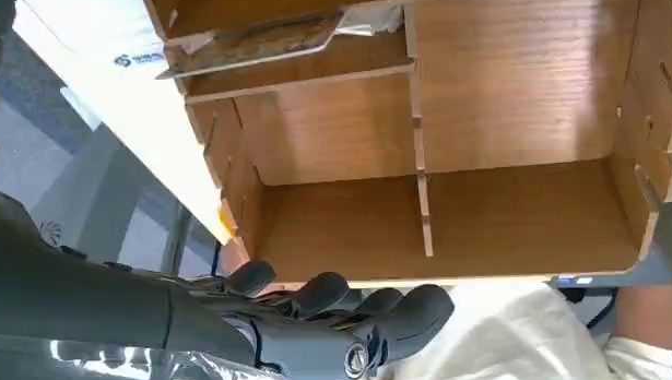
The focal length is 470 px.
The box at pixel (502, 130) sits twenty-four centimetres from the camera.
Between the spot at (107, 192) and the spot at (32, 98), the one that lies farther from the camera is the spot at (32, 98).
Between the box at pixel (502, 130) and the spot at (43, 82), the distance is one hundred sixty centimetres.
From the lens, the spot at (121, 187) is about one hundred thirty-five centimetres away.
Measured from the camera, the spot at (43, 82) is one hundred forty-four centimetres away.
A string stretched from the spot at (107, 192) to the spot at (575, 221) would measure one hundred twenty-nine centimetres.
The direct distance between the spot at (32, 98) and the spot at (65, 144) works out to twenty-six centimetres.
